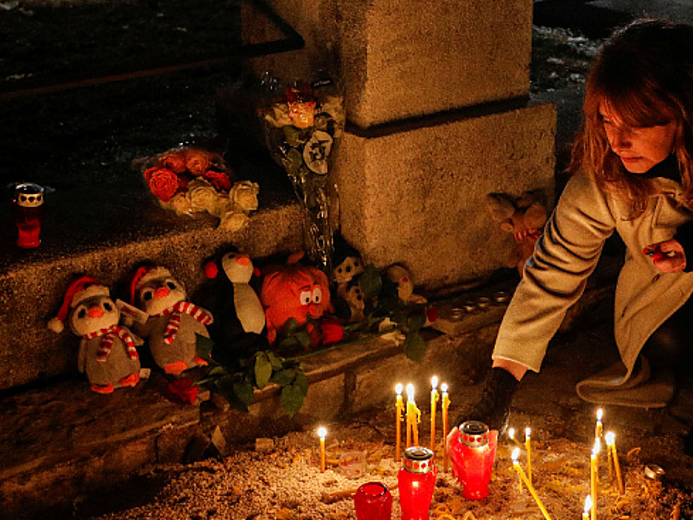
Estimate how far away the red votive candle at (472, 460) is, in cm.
349.8
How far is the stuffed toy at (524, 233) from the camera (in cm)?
449.6
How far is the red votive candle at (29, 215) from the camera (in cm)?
379.9
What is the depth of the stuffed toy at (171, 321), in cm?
388.5
